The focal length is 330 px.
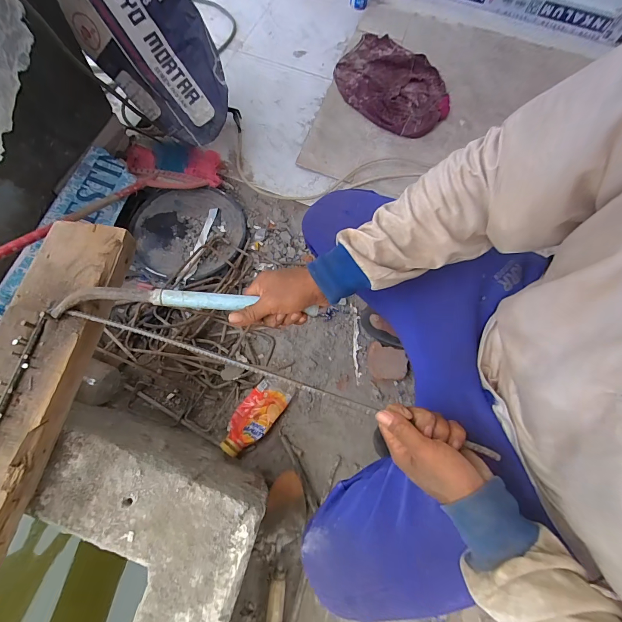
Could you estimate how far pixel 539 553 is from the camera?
0.309m

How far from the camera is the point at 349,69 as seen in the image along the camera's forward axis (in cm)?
106.9

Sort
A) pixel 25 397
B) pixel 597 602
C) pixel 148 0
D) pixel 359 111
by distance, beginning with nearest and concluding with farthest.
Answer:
pixel 597 602 → pixel 25 397 → pixel 148 0 → pixel 359 111

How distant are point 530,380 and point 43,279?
585mm

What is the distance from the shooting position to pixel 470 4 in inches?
49.21

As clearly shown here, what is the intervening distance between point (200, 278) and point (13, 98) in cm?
46.5

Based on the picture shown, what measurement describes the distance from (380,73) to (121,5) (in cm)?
78.0

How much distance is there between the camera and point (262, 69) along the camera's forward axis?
1036mm

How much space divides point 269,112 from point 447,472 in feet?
3.399

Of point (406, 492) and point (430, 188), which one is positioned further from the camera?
point (406, 492)

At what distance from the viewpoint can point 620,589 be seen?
0.300 m

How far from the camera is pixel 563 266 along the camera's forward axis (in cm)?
28.8

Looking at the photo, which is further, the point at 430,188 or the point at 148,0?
the point at 148,0

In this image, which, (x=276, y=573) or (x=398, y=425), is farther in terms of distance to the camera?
(x=276, y=573)

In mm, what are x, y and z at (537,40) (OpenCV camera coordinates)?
(823, -996, 1248)

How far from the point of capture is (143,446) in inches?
18.73

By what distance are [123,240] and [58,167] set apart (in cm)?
46.5

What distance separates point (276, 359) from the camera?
749 mm

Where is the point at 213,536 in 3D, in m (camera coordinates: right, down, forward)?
(-0.120, 0.269, 0.400)

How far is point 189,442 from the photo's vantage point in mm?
657

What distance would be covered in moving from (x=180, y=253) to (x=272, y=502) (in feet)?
1.942

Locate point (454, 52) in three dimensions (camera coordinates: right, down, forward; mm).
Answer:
(496, -913, 1172)

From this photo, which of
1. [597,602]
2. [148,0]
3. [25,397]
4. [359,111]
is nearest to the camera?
[597,602]
